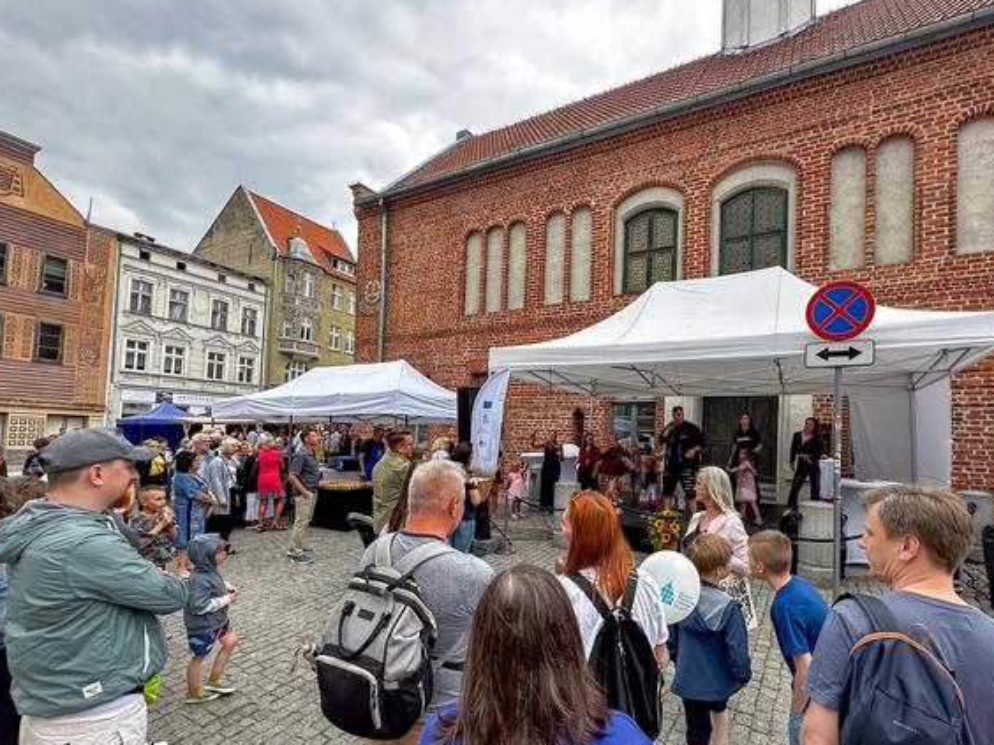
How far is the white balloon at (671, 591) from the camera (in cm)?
237.9
